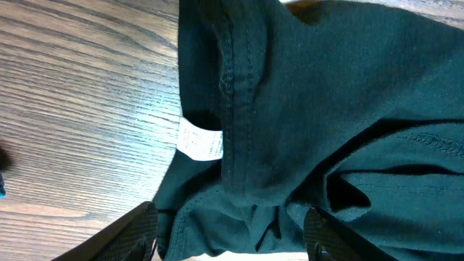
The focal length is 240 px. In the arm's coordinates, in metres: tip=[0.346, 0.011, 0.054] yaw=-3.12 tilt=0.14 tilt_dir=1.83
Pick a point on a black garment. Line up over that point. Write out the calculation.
Black garment: at (328, 87)
Spot straight below the gripper: (229, 168)
Error right in the image ~ 0.047 m
Error up in the image ~ 0.037 m
Image right, in the arm's axes = (cos(yaw), sin(yaw)) = (cos(-3.12), sin(-3.12)) = (-1.000, -0.022)
Image up, in the arm's axes = (-sin(yaw), cos(yaw)) = (0.022, -1.000)
Move = error right * image right + error up * image up = 0.047 * (-1.000, -0.022) + 0.037 * (0.022, -1.000) = (-0.046, -0.038) m
New position = tip + move = (0.346, 0.011) + (-0.046, -0.038) = (0.300, -0.027) m
Distance to move = sqrt((-0.046)**2 + (-0.038)**2) = 0.060 m
Lined up to begin with (within 0.02 m)? 0.060 >= 0.02, so no
